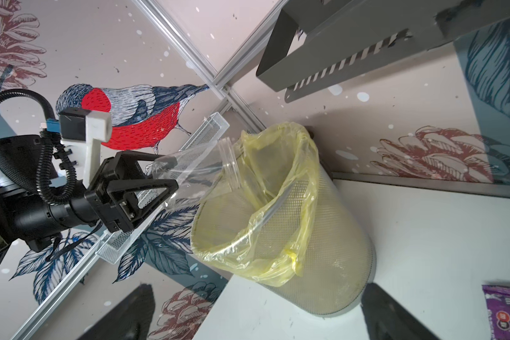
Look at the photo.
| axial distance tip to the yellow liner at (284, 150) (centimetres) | 33.9 |
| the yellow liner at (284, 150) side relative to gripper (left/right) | right |
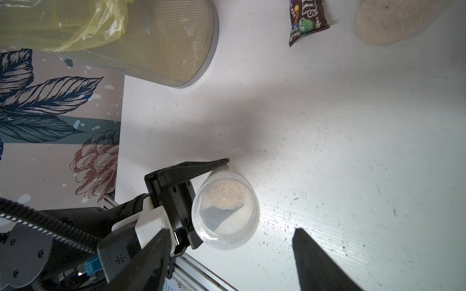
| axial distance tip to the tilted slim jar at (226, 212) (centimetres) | 3.8 |
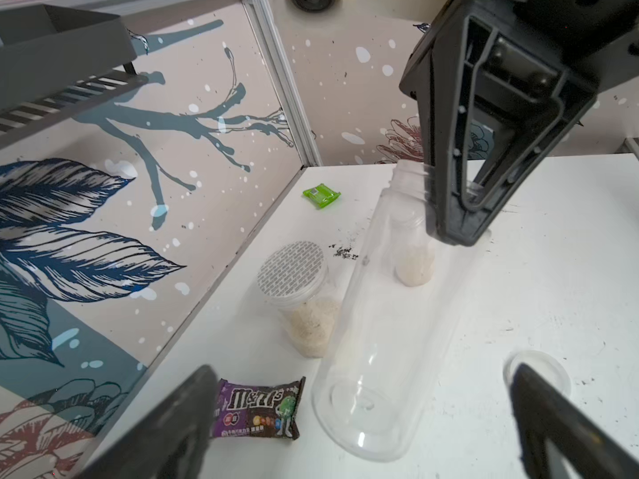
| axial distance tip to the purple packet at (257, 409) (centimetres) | 14.5 |
